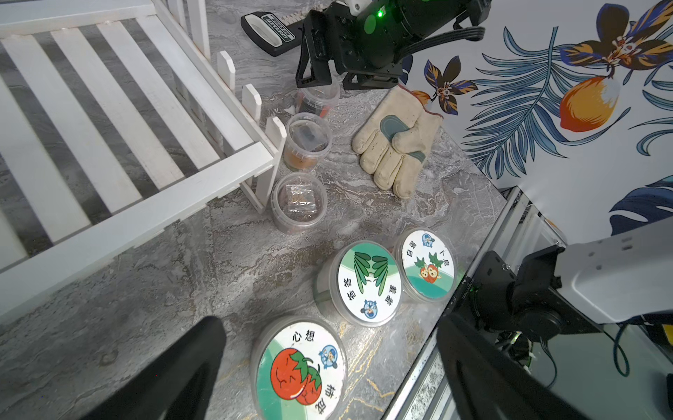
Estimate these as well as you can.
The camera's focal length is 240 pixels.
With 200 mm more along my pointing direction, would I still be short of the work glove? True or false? True.
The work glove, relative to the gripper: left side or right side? Right, no doubt.
